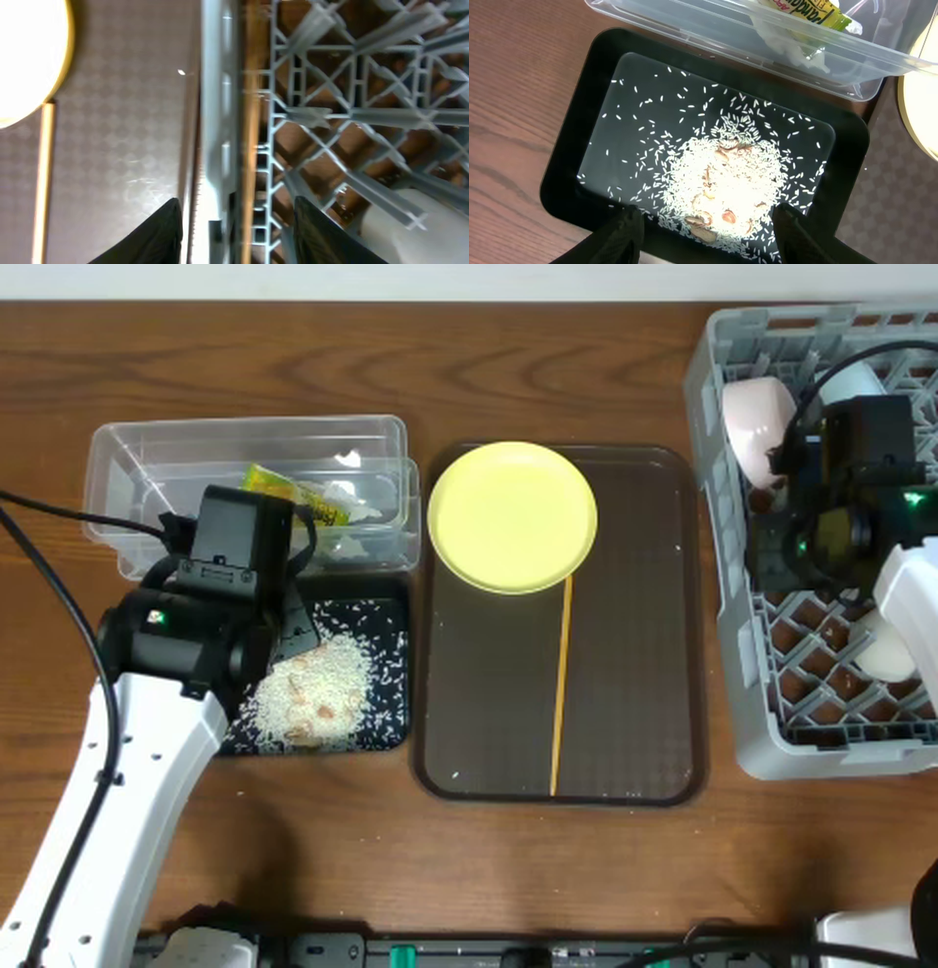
Question: Is the black tray at 572,147 sitting left or right of the fingertips?
Answer: left

Question: How much further along its pointing direction must the tool tip go to reach the level of the black tray at 572,147?
Answer: 13.8 centimetres

